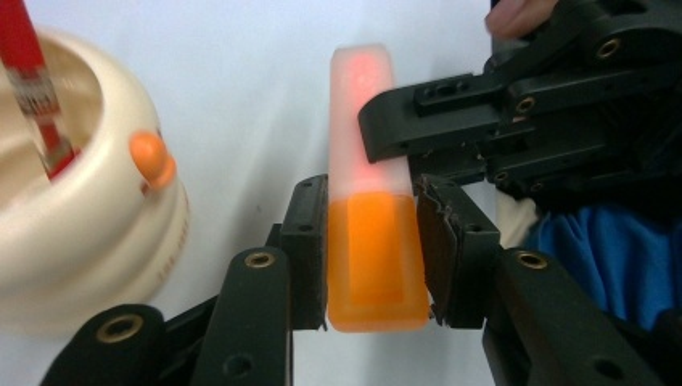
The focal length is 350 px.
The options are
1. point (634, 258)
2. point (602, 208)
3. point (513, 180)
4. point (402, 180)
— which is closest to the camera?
point (402, 180)

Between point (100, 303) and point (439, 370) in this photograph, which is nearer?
point (100, 303)

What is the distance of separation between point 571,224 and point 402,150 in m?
0.28

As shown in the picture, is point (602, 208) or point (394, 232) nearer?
point (394, 232)

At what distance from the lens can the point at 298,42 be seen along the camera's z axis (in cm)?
29.2

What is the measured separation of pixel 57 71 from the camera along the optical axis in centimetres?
13.3

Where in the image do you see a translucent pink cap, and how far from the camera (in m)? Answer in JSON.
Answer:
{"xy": [357, 160], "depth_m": 0.095}

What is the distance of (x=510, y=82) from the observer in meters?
0.10

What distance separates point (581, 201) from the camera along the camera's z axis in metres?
0.32

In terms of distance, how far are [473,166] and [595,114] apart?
0.168 feet

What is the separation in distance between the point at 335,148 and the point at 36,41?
113 millimetres

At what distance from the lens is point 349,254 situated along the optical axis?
0.08 m

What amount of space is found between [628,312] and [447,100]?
0.27 metres

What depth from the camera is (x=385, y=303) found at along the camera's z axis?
0.07 m

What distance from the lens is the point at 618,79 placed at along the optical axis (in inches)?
3.83

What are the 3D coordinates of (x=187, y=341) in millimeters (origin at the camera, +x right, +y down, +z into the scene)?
(-28, 27, 63)

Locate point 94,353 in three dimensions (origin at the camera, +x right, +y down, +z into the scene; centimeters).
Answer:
(-3.6, 2.3, 5.1)

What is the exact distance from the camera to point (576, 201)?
325 millimetres
